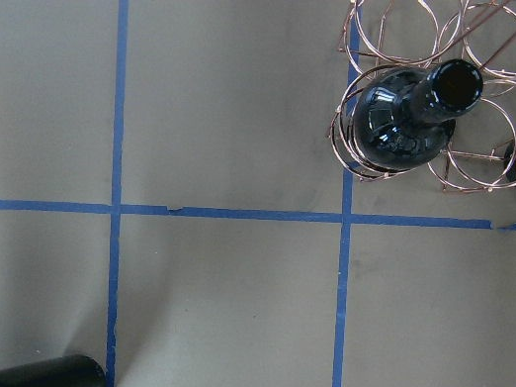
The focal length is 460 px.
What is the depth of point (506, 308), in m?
0.490
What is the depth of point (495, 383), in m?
0.494
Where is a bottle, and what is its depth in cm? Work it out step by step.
Position in the image: (405, 113)
Edges: (374, 79), (452, 135)
Span in pixels = sqrt((452 - 374)^2 + (135 - 79)^2) = 96 px
Physical span: about 6.6 cm
Distance from the camera = focal length * physical span / span in pixels = 460 * 6.6 / 96 = 31.6 cm
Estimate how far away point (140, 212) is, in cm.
48.6
